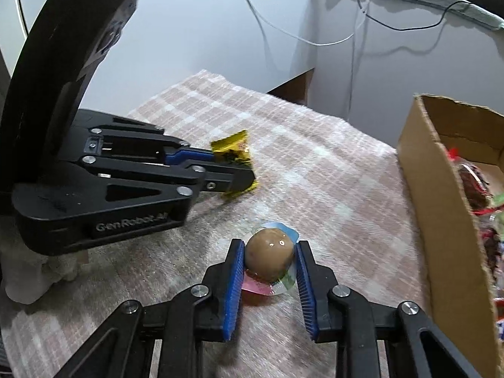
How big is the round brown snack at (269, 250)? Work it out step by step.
Actual size: about 2.8 cm
Endpoints: (257, 278), (280, 229)
Size in the image = sqrt((280 - 257)^2 + (278 - 229)^2) = 54 px
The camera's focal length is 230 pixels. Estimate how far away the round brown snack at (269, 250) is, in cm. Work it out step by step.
Depth = focal length * actual size / size in the image = 230 * 2.8 / 54 = 11.9 cm
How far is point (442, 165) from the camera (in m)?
0.109
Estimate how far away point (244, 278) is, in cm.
11.5
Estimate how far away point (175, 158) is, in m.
0.140
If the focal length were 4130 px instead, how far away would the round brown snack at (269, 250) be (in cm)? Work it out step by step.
Depth = focal length * actual size / size in the image = 4130 * 2.8 / 54 = 214.1 cm
